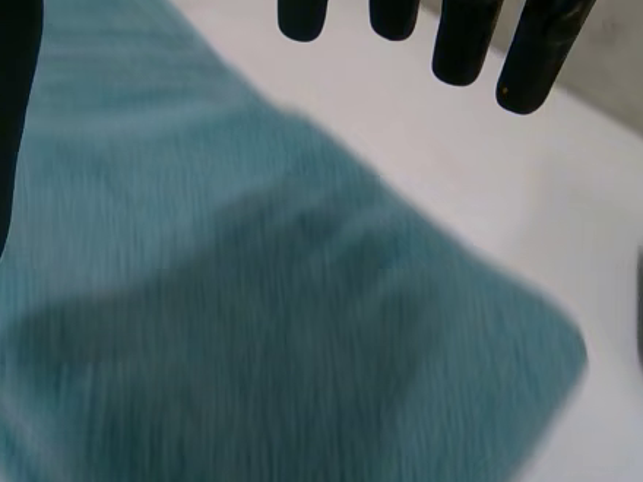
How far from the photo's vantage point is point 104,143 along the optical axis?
0.272 m

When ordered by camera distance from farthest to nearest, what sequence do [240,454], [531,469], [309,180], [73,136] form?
[309,180], [73,136], [531,469], [240,454]

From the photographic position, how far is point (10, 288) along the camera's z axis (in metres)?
0.196

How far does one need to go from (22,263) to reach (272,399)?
10.5 centimetres

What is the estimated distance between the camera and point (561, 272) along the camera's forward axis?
1.146 ft

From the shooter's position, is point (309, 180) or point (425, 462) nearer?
point (425, 462)

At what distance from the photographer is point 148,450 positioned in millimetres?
174

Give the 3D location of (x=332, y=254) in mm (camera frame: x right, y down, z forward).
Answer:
(5, 7, 277)

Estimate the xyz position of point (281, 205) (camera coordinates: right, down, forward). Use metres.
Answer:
(-0.021, -0.018, 0.291)

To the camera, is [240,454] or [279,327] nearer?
[240,454]

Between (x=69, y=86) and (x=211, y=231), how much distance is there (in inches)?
4.71

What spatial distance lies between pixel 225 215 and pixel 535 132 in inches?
13.68

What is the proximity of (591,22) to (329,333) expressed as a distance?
0.554 m

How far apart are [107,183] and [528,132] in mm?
380

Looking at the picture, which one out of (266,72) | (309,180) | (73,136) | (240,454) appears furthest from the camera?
(266,72)

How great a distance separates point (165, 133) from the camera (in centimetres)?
29.7

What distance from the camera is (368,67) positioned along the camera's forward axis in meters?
0.481

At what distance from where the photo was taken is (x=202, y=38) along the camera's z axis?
1.297 ft

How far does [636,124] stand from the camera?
2.119ft

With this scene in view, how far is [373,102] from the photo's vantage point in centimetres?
43.0

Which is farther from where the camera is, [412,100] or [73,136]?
[412,100]

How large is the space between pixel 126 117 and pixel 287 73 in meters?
0.150

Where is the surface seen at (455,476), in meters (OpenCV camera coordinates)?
(0.048, 0.086, 0.212)
